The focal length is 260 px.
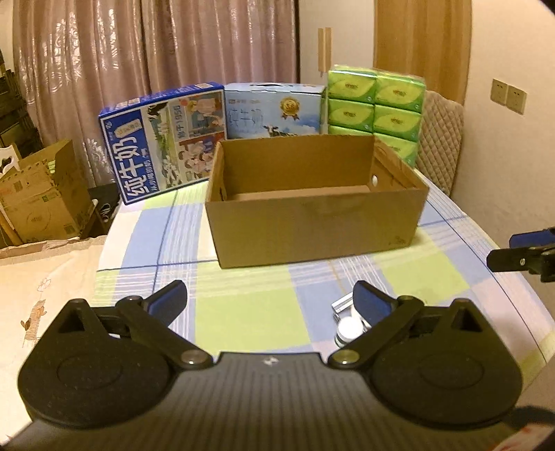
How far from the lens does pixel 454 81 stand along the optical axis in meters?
0.730

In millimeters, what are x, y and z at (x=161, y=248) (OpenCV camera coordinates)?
(-202, 52, 444)

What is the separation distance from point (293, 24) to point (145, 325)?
1.607 metres

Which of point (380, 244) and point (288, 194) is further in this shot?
point (288, 194)

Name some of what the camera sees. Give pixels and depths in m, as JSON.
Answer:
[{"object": "pale blue milk carton", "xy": [274, 111], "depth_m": 0.579}, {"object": "dark blue milk carton", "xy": [163, 139], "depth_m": 0.506}, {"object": "green tissue pack", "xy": [378, 104], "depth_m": 0.589}]

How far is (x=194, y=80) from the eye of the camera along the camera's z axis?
132.3 centimetres

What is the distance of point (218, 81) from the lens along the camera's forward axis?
133.0cm

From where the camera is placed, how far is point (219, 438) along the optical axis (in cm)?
3.4

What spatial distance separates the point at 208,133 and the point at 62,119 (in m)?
1.451

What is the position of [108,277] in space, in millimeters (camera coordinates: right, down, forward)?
(-289, 101, 385)

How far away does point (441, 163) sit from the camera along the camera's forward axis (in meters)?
0.858

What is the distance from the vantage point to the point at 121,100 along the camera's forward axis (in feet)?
4.100

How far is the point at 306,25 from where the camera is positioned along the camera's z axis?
1080 millimetres

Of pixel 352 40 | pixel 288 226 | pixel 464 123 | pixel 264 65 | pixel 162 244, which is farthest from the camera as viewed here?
pixel 264 65

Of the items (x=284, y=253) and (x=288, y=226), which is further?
(x=284, y=253)

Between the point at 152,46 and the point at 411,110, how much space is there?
129.6 cm

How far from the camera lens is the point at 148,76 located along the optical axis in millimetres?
1193

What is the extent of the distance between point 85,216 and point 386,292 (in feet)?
4.251
